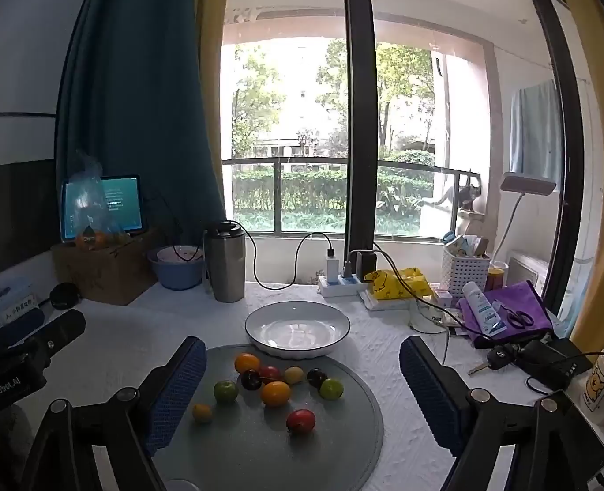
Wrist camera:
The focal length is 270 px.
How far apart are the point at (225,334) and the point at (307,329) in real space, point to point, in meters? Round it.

0.15

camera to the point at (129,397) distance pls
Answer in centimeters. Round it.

6

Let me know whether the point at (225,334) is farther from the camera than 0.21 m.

Yep.

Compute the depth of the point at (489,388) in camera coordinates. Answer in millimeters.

284

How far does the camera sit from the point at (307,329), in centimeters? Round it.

47

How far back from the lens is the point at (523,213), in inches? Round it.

67

